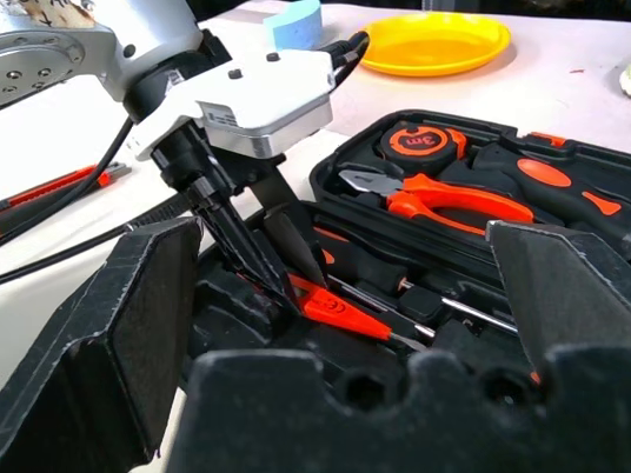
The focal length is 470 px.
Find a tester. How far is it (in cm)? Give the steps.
Position in the image: (337, 310)
Opposite edges: (297, 293), (387, 339)
Apparent size = sqrt((387 - 297)^2 + (339 - 293)^2) = 101 px
Physical size: about 5.2 cm
Depth = focal length * physical size / apparent size = 470 * 5.2 / 101 = 24.2 cm
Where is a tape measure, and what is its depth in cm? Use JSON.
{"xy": [419, 141], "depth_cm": 34.1}
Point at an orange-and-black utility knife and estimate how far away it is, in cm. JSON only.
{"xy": [27, 202], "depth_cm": 37.2}
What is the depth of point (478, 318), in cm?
22.5
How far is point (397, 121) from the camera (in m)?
0.375
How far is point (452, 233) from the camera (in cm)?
25.7
